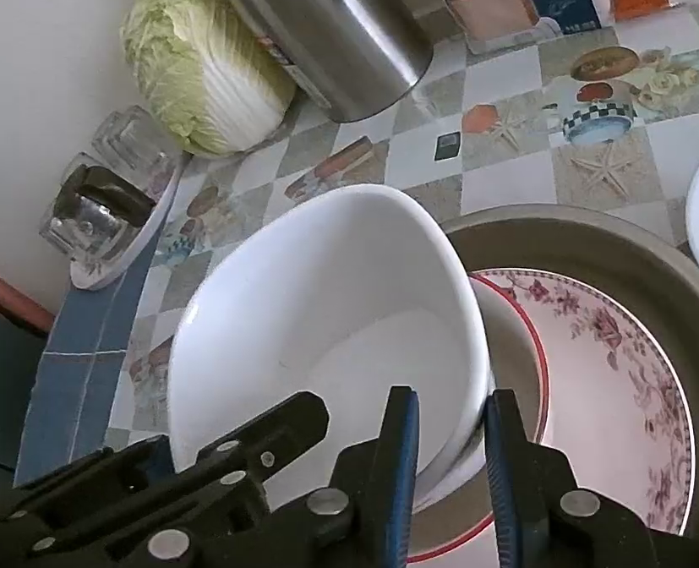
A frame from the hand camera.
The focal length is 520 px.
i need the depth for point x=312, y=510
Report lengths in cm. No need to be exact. Around 8 centimetres.
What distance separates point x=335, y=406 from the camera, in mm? Estimated at 191 millimetres.
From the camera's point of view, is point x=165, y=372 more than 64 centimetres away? No
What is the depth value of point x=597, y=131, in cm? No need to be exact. About 30 centimetres.
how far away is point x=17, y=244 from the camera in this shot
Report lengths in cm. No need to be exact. About 118 centimetres from the camera.
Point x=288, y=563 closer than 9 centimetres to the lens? Yes
